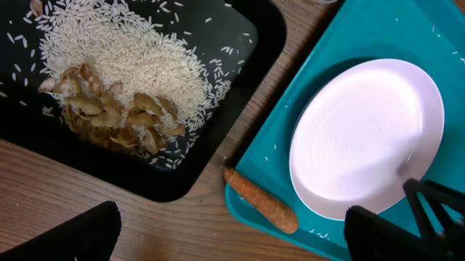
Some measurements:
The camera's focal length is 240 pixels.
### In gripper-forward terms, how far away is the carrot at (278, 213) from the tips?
11.4 centimetres

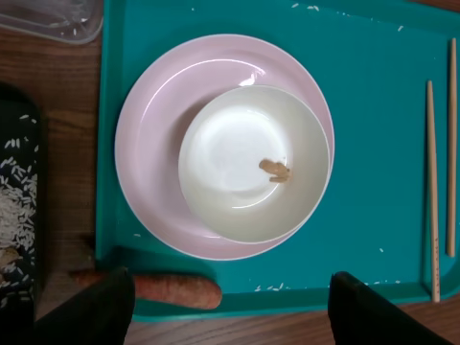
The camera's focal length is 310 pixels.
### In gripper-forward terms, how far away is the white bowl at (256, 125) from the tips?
19.2 centimetres

